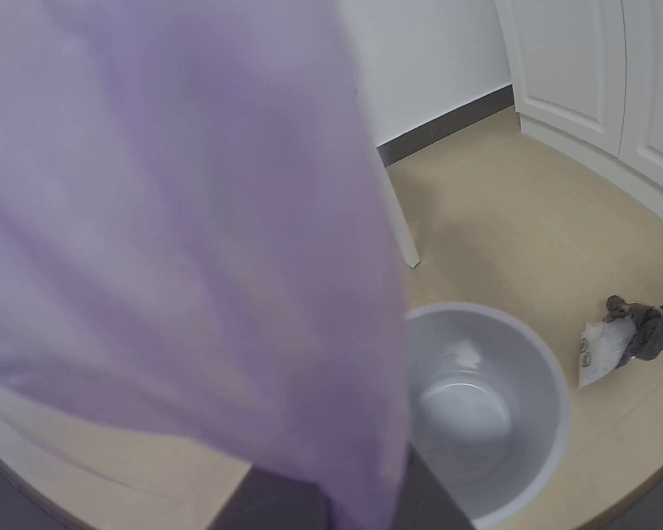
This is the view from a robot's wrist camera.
Of the surface at (391, 129) and the surface at (486, 210), the one in front from the camera's view is the surface at (486, 210).
Of the surface at (533, 117) and the surface at (506, 282), the one in front from the camera's view is the surface at (506, 282).
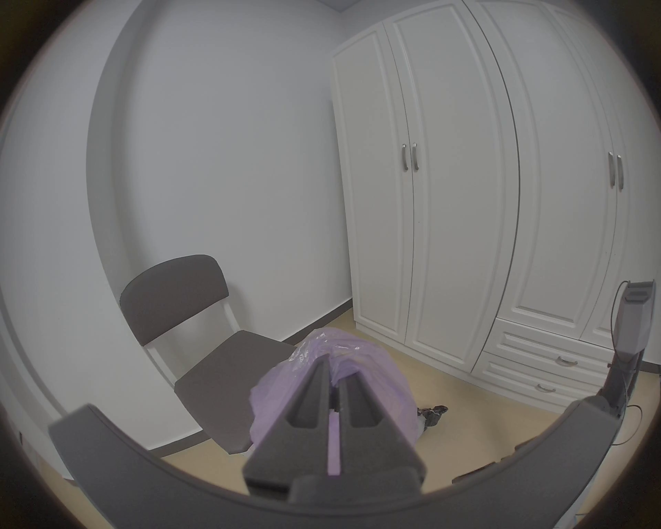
Of the surface at (377, 141) and the surface at (357, 278), the one in front from the camera's view is the surface at (377, 141).
Of the surface at (430, 377) and the surface at (354, 327), the one in front from the camera's view is the surface at (430, 377).
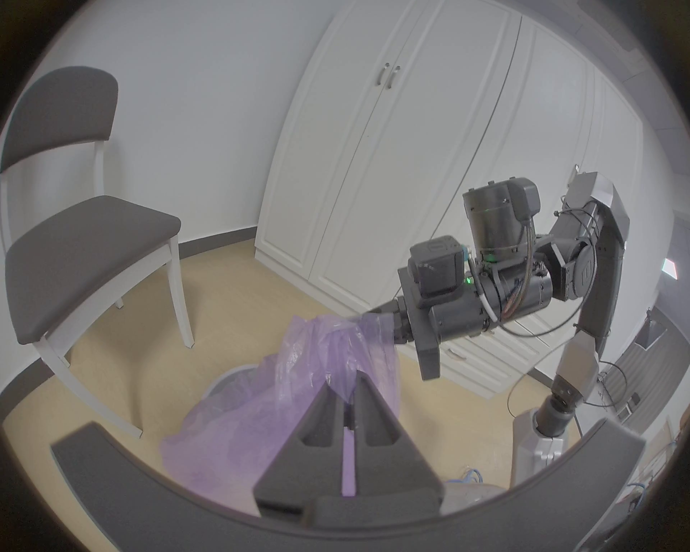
Of the surface at (242, 201) and the surface at (289, 130), the one in front from the camera's view is the surface at (289, 130).
